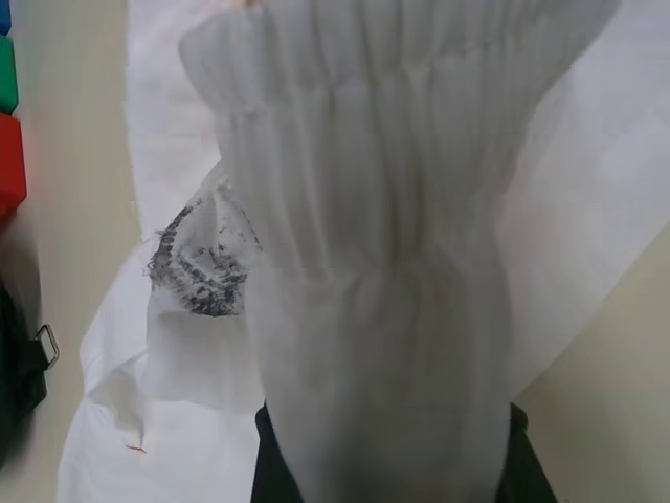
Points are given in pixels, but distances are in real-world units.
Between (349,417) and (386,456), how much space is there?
1.2 cm

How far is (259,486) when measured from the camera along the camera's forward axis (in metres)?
0.08

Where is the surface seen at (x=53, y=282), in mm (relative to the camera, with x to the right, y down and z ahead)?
(-237, 23, 345)

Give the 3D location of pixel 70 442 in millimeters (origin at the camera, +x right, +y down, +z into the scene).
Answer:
(-172, 122, 267)

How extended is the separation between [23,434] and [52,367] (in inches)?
2.45

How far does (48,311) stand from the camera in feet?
1.12

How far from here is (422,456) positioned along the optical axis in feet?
0.31

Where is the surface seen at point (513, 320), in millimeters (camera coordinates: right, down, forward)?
(60, 22, 140)

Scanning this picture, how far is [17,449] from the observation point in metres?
0.33

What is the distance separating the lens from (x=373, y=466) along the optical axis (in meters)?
0.10

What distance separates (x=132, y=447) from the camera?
0.24m

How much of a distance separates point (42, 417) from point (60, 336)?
62 millimetres

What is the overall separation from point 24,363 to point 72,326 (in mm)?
49

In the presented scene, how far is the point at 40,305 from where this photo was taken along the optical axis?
351mm

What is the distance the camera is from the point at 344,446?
97 millimetres

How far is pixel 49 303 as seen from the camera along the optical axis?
13.48 inches
